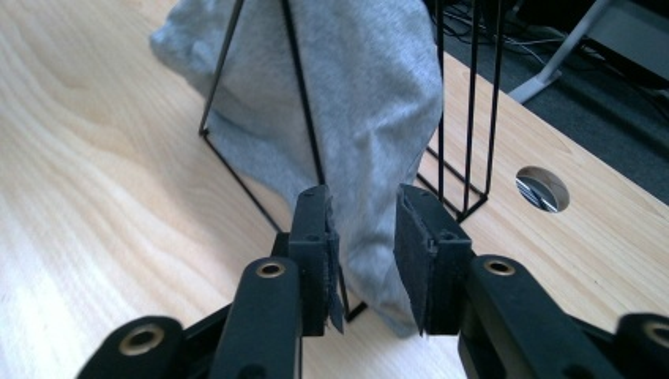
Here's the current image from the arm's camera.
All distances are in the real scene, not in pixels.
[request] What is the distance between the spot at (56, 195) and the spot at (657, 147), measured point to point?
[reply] It's about 1853 mm.
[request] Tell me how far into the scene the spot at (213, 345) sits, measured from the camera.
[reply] 64 mm from the camera.
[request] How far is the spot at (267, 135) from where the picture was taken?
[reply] I'd say 258 mm.
